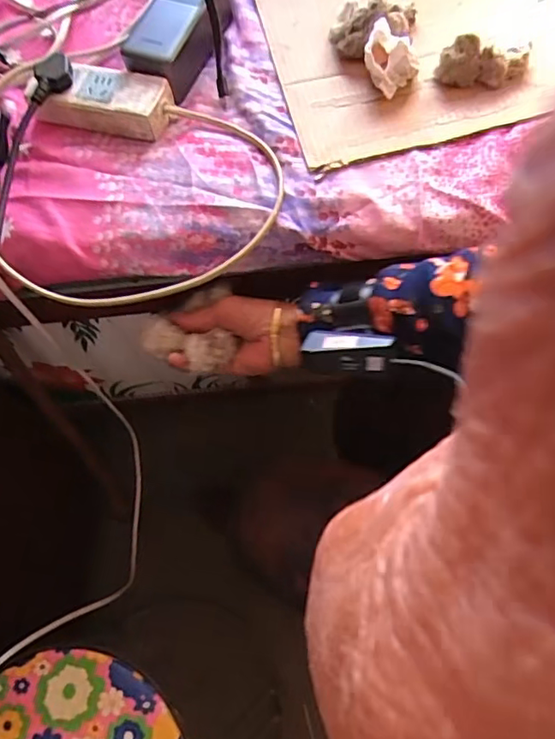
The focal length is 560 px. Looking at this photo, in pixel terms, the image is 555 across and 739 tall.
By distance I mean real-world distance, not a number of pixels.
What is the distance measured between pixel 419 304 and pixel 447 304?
0.021 m

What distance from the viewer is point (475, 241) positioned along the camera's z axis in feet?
1.534

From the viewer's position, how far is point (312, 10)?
564 mm

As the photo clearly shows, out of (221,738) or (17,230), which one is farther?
(221,738)

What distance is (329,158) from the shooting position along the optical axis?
1.572 ft

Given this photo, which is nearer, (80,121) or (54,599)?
(80,121)

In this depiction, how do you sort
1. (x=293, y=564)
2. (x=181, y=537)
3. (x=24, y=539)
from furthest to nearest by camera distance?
(x=181, y=537) → (x=24, y=539) → (x=293, y=564)

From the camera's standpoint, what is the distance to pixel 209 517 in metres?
1.044

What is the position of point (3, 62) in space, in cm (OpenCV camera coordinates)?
(-27.6, -30.9, 56.3)

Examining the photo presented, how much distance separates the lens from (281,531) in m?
0.492

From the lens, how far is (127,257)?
48.2 centimetres

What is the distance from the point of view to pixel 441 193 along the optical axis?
1.528 ft

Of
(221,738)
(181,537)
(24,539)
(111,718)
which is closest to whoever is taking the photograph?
(111,718)

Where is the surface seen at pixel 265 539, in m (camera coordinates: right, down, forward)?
(-0.011, 0.151, 0.497)

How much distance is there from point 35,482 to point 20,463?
0.113ft

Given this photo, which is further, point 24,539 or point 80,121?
point 24,539

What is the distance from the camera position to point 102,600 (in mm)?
733

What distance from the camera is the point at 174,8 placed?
1.723 feet

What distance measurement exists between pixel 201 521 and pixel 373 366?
72.5 cm

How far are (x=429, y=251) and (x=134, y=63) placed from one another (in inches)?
12.48

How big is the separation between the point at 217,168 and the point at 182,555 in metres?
0.743

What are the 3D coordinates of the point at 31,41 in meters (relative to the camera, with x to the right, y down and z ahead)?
(-0.252, -0.337, 0.572)

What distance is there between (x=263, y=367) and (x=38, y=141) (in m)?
0.294
